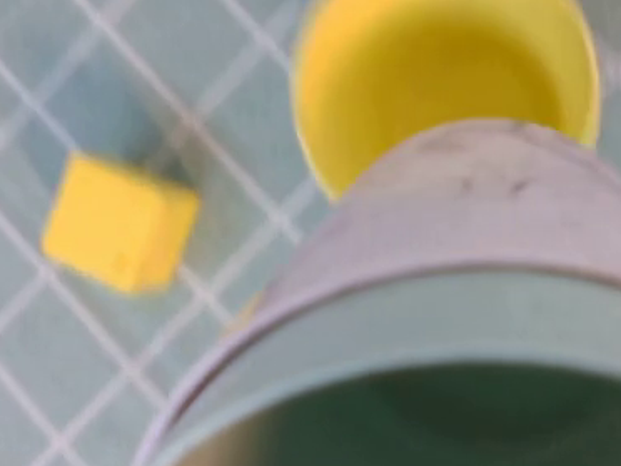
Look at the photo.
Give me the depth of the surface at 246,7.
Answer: 14.9 inches
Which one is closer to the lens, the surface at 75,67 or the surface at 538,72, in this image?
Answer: The surface at 538,72
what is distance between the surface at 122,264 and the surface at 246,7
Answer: 4.2 inches
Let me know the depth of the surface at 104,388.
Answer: 15.5 inches
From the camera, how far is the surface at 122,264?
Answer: 14.1 inches
